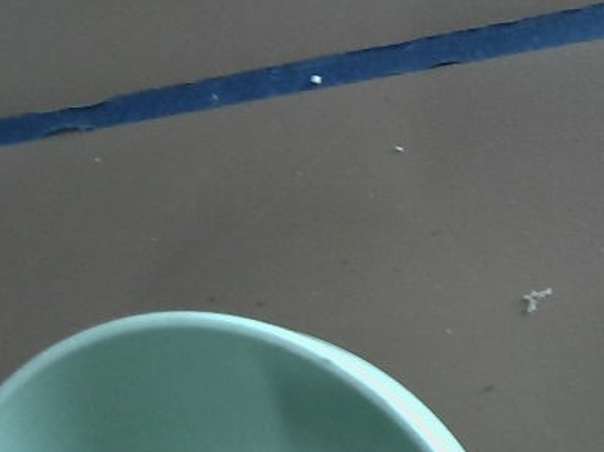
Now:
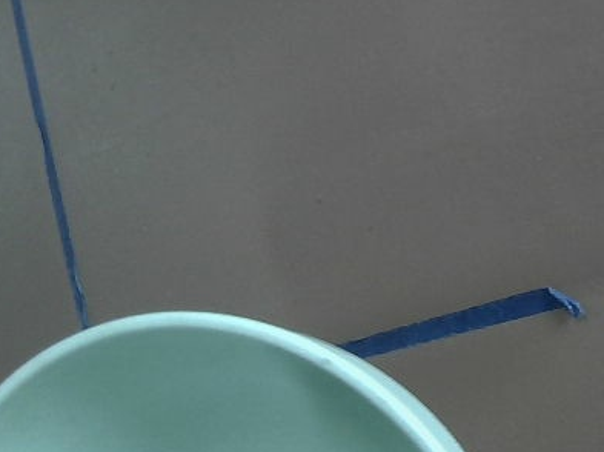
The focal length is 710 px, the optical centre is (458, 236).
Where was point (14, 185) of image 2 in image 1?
out of view
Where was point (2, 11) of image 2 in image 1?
out of view
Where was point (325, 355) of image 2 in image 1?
moved
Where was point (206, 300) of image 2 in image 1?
out of view
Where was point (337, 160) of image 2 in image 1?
out of view
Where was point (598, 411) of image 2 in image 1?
out of view
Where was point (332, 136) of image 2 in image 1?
out of view
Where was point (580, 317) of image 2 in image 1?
out of view
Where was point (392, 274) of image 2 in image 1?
out of view
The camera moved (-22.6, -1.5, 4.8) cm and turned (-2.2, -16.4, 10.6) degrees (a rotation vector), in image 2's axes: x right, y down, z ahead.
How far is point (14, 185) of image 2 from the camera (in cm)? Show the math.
Same point in image 1: out of view, so can't triangulate
Estimated depth ≈ 47.5 cm
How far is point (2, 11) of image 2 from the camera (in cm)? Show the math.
Same point in image 1: out of view, so can't triangulate
Estimated depth ≈ 47.5 cm
